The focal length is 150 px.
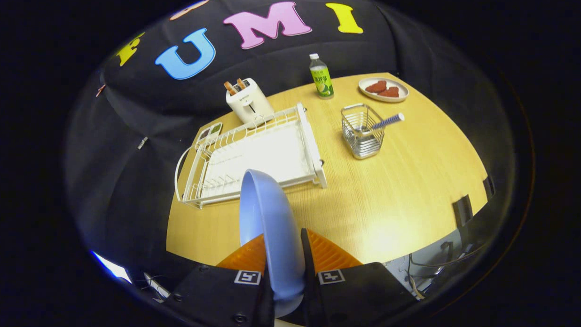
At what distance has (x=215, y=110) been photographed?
0.73 meters

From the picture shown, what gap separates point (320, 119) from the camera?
471mm

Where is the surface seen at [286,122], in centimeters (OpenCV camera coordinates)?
(-1.1, -15.3, 48.1)

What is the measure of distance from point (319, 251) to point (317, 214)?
209 mm

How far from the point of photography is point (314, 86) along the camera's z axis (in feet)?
1.99

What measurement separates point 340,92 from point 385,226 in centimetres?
55.0

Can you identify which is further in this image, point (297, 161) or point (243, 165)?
point (243, 165)

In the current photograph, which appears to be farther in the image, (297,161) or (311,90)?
(311,90)

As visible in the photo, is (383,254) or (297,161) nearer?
(383,254)

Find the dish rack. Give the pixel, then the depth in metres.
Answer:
[249, 155], 0.459 metres

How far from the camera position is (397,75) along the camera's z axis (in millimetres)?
674

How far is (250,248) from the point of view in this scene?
103 millimetres

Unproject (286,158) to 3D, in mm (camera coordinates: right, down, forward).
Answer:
(-12, -14, 401)

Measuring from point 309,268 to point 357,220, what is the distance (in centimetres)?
22.1

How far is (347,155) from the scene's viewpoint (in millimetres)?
358

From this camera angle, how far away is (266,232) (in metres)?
0.09

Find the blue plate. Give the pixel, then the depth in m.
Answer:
(268, 216), 0.097 m

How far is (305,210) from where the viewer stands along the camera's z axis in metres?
0.31

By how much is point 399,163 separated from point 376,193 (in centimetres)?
10.3
